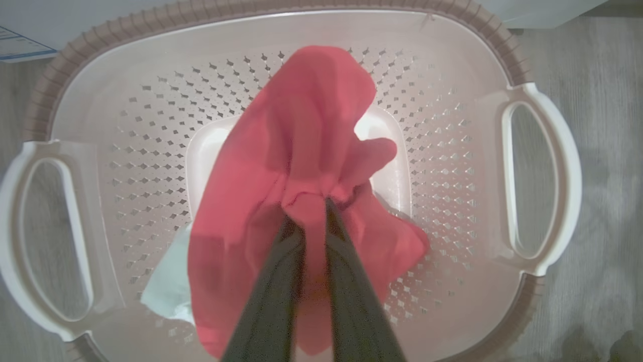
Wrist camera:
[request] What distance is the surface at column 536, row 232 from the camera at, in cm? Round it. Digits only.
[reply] 36
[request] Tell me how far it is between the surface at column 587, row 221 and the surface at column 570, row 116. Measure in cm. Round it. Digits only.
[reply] 17
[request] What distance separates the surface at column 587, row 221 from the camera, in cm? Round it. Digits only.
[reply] 37
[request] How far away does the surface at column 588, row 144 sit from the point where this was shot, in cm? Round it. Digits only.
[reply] 36
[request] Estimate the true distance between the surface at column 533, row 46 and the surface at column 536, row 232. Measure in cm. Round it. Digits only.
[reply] 27
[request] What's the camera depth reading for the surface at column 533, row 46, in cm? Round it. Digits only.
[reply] 34
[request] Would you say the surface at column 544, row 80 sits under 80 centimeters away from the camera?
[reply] Yep
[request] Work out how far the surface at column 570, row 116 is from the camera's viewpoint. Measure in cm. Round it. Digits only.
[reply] 35
